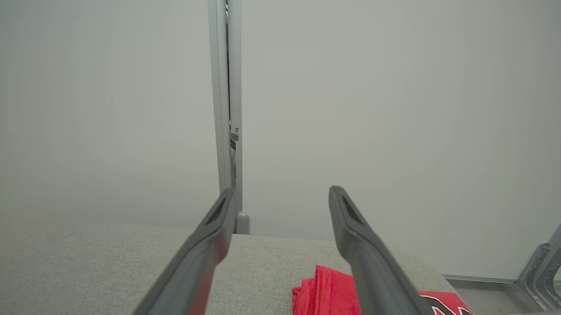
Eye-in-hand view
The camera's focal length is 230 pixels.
Quick sanity check: the surface at (424, 27) more than 0.7m out from the camera?

nope

Please give distance of the surface at (424, 27) from the surface at (296, 103). Round it. Answer in a sentence.

I'd say 0.33m.

How far apart, point to point, are the surface at (382, 130) and the surface at (269, 9)? Round it. Tell me briefly.

approx 0.40m

What is the distance between the camera and the surface at (406, 18)? Round it. Tell me briefly.

Maybe 0.51m.

So how far away from us is the surface at (382, 130) in this picture? Round it. Answer in a sentence.

Its depth is about 0.59m.

